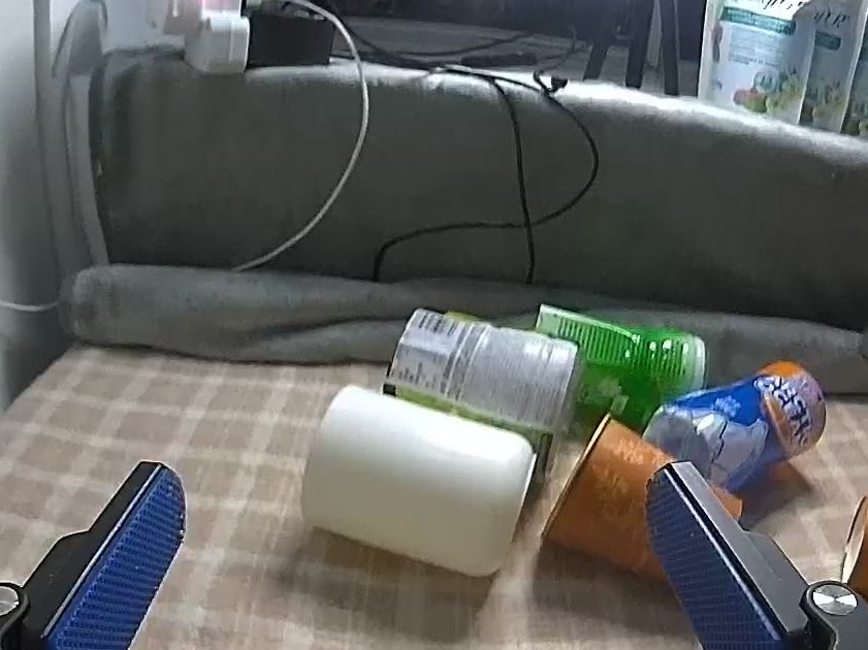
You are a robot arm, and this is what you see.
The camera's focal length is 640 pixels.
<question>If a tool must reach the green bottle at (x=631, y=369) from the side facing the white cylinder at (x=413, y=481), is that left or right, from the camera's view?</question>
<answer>Left.</answer>
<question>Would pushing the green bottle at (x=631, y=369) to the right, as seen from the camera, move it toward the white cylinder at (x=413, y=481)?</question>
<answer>No.</answer>
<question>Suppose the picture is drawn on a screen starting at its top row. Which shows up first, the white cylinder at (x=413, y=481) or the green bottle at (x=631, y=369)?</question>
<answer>The green bottle.</answer>
